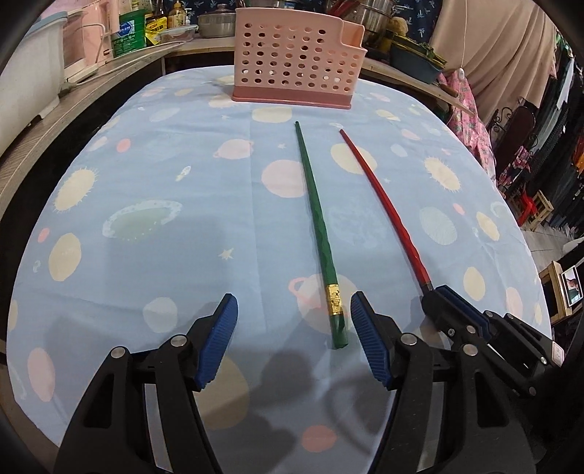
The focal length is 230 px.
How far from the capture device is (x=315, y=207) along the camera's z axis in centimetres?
17.4

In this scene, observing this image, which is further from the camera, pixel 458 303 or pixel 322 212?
pixel 322 212

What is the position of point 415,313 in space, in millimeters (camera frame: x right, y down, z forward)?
(89, 56, 139)

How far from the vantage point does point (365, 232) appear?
0.565ft

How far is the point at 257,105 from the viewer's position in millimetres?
267

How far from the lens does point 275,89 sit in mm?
270

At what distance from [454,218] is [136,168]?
0.341 meters

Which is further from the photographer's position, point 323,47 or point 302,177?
point 323,47

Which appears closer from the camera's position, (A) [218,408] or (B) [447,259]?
(A) [218,408]

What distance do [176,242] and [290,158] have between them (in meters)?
0.131

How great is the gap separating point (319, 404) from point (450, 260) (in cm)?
16.4

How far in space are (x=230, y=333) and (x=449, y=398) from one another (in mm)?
109

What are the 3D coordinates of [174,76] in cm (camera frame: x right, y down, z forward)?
(-26.7, -36.0, 35.5)

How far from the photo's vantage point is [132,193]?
162 mm

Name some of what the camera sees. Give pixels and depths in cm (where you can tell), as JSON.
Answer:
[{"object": "wooden counter", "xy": [58, 112]}, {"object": "red chopstick", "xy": [392, 213], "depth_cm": 18.6}, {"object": "green chopstick", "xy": [318, 226], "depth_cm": 16.4}, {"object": "blue planet-print tablecloth", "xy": [164, 190], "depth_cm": 16.9}, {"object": "pink perforated utensil basket", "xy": [298, 78], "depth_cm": 25.8}]

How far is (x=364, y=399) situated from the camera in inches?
4.08

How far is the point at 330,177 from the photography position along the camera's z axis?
20.2cm

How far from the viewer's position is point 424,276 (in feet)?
0.506
